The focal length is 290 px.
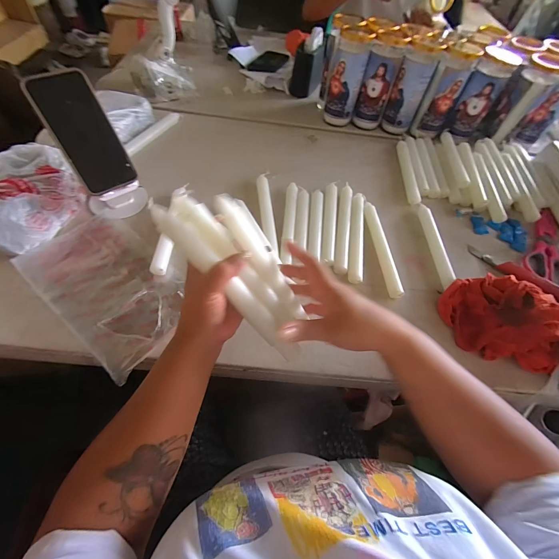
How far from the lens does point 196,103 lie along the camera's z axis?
2.440 feet

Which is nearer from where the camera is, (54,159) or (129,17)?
(54,159)

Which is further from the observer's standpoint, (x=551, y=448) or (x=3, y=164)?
(x=3, y=164)

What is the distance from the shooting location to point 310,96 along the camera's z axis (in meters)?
0.840

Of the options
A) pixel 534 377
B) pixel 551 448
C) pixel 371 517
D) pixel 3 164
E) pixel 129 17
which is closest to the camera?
pixel 371 517

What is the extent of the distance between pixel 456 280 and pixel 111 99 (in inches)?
30.30

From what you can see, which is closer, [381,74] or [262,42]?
[381,74]

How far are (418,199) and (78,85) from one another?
1.982 ft

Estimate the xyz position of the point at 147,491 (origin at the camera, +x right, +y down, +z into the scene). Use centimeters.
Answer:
(-12.0, 19.3, 26.6)

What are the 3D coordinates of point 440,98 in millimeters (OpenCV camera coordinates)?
(377, -426, 686)

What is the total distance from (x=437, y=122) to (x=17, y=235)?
881 mm

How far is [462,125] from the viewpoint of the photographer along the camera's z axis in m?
0.711

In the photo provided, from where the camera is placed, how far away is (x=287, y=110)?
79.9 cm

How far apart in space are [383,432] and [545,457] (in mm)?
584

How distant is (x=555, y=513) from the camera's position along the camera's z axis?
22.5 centimetres

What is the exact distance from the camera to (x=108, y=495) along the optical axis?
0.253 metres

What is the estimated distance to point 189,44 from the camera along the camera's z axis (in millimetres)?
969

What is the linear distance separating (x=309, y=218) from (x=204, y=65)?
70.7 centimetres

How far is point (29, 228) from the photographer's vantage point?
1.427 ft

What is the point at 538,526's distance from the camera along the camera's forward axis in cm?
22.0

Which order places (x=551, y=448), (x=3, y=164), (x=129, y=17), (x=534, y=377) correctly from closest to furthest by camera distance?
(x=551, y=448)
(x=534, y=377)
(x=3, y=164)
(x=129, y=17)

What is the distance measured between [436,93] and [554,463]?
74.2 centimetres

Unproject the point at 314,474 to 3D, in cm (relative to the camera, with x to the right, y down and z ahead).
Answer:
(3.1, 17.4, 26.0)
